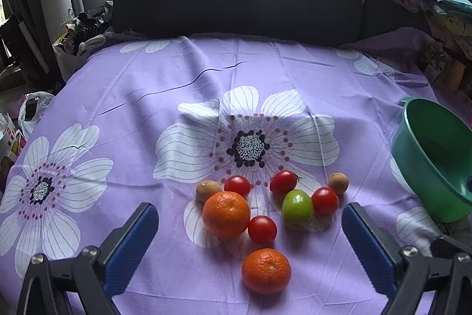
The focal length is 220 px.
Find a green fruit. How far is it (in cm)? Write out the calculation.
Position in the image: (296, 210)
Opposite edges: (281, 208), (313, 207)
Span in the image = sqrt((313 - 281)**2 + (208 - 207)**2) = 32 px
Real span ~ 3.1 cm
Depth = focal length * real span / span in the image = 220 * 3.1 / 32 = 21.3 cm
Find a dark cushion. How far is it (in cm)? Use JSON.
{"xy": [237, 0], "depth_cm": 49.4}
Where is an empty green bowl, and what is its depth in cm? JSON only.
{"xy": [438, 158], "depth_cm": 28.8}
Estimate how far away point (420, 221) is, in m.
0.19
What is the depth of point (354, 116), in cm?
30.2
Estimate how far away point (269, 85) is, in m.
0.36
